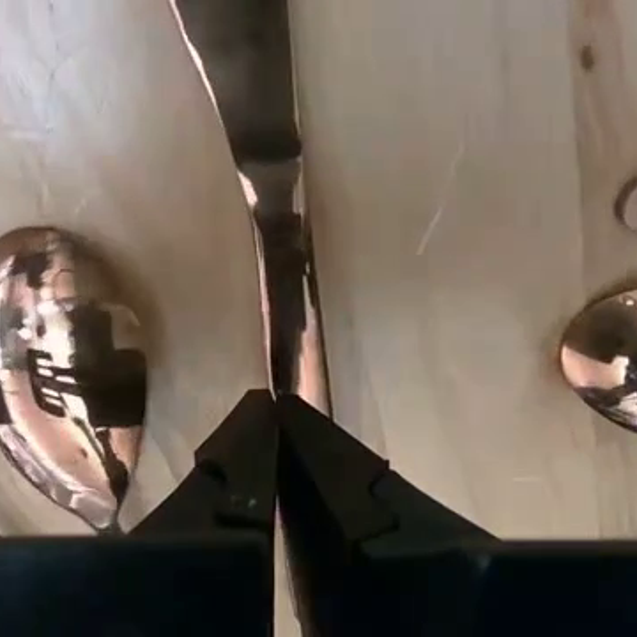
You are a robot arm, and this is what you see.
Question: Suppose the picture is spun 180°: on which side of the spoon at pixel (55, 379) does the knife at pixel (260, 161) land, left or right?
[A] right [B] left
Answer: [B]

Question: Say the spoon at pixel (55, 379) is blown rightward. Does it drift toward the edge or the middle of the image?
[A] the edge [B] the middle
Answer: [B]

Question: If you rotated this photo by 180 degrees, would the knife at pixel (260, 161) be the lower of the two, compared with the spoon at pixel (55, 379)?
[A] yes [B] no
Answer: [A]

